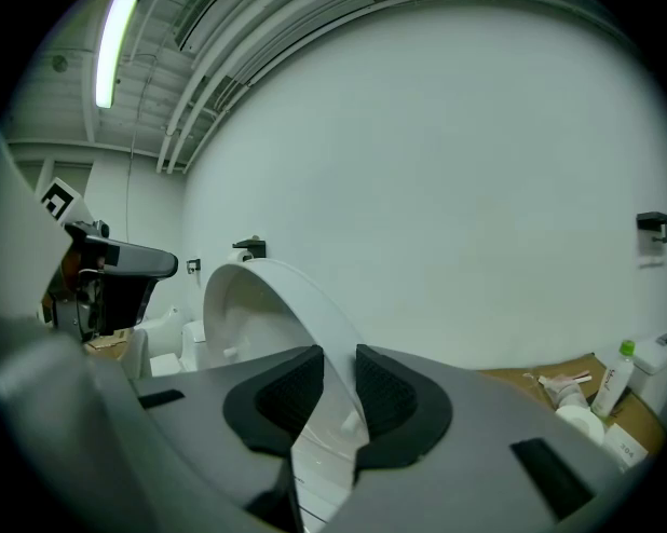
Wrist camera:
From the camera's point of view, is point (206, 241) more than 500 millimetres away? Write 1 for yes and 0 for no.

1

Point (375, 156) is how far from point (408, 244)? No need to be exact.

Approx. 308 millimetres.

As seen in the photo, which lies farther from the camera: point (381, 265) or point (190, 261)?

Point (190, 261).

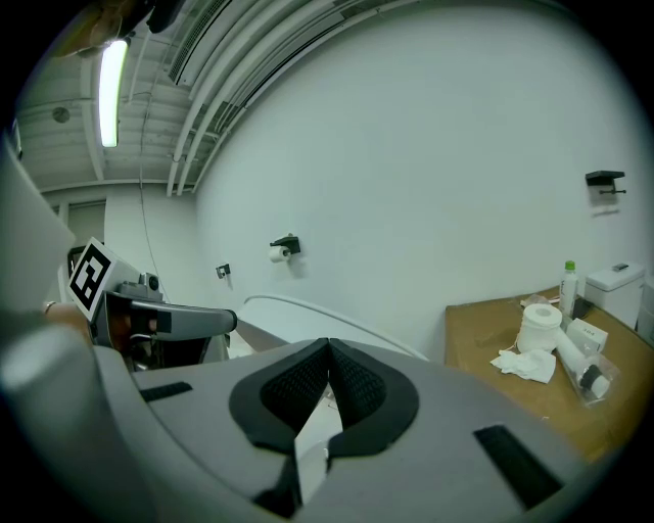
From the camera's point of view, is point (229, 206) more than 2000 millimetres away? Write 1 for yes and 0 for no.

0

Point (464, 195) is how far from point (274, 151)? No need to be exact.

Approx. 1159 millimetres.

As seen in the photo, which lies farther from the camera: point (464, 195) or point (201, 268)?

Point (201, 268).

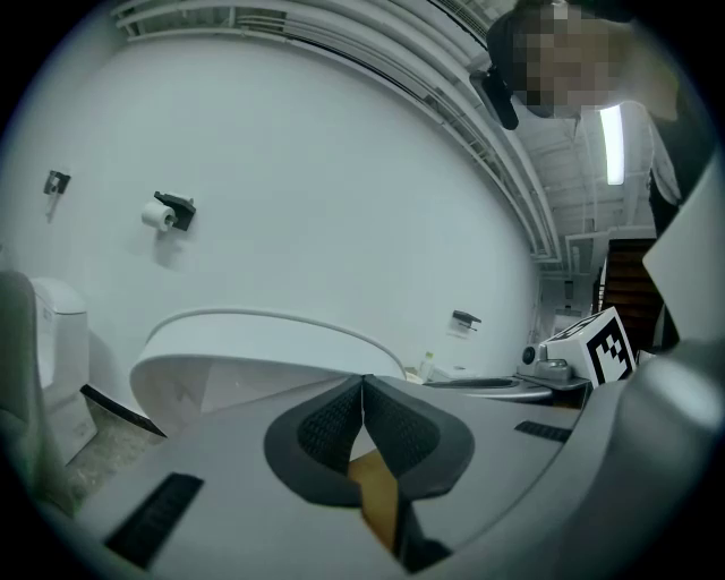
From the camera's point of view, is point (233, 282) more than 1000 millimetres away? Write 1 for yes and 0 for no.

0

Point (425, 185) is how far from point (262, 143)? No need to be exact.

Approx. 978 millimetres.

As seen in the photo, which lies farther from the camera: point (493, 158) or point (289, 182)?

Point (493, 158).

